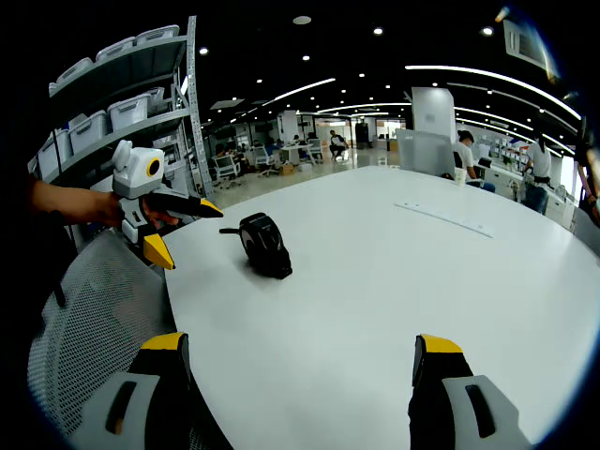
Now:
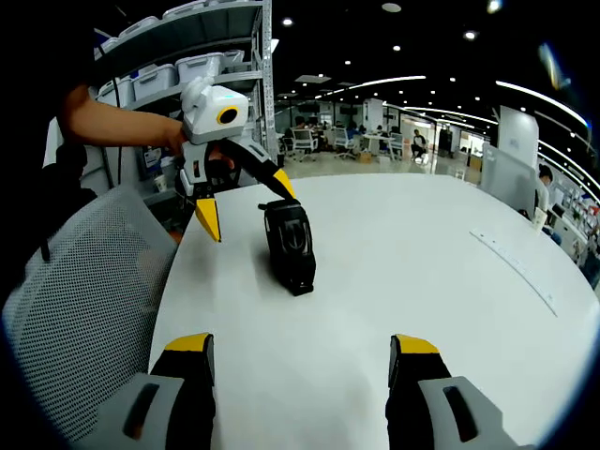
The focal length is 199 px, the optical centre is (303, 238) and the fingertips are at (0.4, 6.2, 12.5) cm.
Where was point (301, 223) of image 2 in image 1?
[272, 226]
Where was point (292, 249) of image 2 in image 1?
[272, 245]
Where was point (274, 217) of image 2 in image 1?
[251, 228]
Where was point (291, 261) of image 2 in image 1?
[272, 254]
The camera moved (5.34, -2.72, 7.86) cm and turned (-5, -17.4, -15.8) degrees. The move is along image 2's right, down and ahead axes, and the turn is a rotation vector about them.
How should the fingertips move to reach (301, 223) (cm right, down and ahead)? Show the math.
Same point in image 1: (272, 226)
Lens distortion: small
With the camera's turn undone = (272, 226) rotated by (5, 17.4, 15.8) degrees = (339, 209)
Disparity in x = 339 - 301 = 38 px
Pixels from centre = 339 - 303 = 36 px
Depth = (focal length * move right - pixels from centre * move ahead) / disparity = (199 * 5.34 - 36 * 7.86) / 38 = (1062.66 - 282.96) / 38 = 779.7 / 38 = 20.5 cm
Right of the camera = (x - centre x) * depth / focal length = (301 - 303) * 20.5 / 199 = -0.2 cm
Down from the camera = (y - centre y) * depth / focal length = (223 - 238) * 20.5 / 199 = -1.5 cm
Offset = (right, down, depth) - fingertips = (-0.2, -1.5, 20.5) - (0.4, 6.2, 12.5) = (-0.6, -7.7, 8.0) cm
Would the fingertips close on that exact spot? no
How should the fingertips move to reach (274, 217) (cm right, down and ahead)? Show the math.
Same point in image 1: (251, 228)
Lens distortion: small
With the camera's turn undone = (251, 228) rotated by (5, 17.4, 15.8) degrees = (319, 206)
Disparity in x = 319 - 274 = 45 px
Pixels from centre = 319 - 303 = 16 px
Depth = (focal length * move right - pixels from centre * move ahead) / disparity = (199 * 5.34 - 16 * 7.86) / 45 = (1062.66 - 125.76) / 45 = 936.9 / 45 = 20.8 cm
Right of the camera = (x - centre x) * depth / focal length = (274 - 303) * 20.8 / 199 = -3.0 cm
Down from the camera = (y - centre y) * depth / focal length = (217 - 238) * 20.8 / 199 = -2.2 cm
Offset = (right, down, depth) - fingertips = (-3.0, -2.2, 20.8) - (0.4, 6.2, 12.5) = (-3.4, -8.4, 8.3) cm
Would the fingertips close on that exact spot? no
